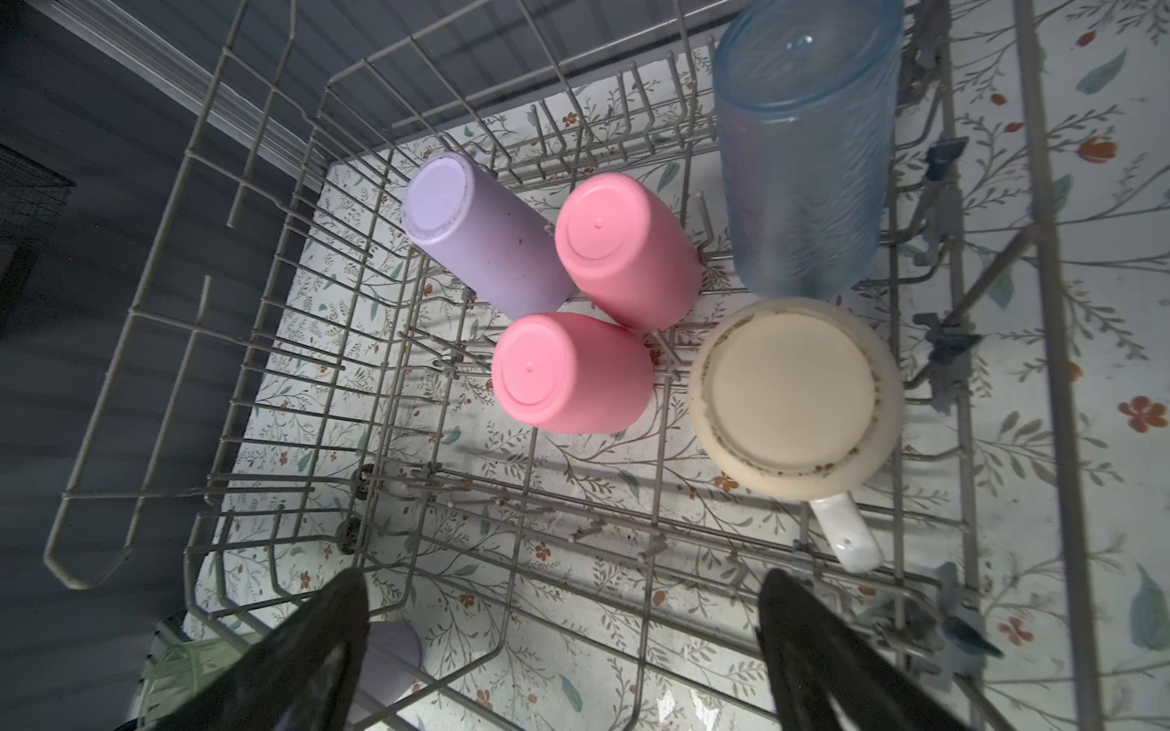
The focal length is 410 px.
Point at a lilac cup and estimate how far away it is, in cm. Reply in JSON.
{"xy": [469, 222], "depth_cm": 25.5}
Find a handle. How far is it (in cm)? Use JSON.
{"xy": [843, 524], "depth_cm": 18.3}
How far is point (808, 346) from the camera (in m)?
0.17
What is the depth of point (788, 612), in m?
0.09
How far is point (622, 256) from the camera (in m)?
0.22
